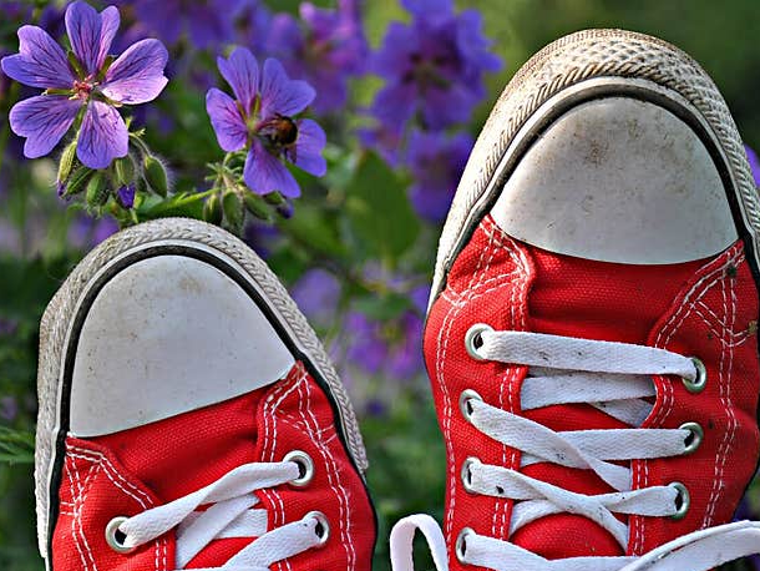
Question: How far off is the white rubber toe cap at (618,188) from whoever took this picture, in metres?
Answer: Around 0.641 m.

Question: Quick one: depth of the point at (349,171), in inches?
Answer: Its depth is about 33.6 in.

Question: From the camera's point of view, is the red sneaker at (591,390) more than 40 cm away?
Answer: yes

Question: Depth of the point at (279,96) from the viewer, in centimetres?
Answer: The camera is 65.7 cm from the point at (279,96).

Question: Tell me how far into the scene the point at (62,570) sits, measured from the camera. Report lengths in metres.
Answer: I'd say 0.637 m.

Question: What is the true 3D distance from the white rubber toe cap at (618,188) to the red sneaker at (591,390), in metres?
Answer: Somewhere around 0.061 m.

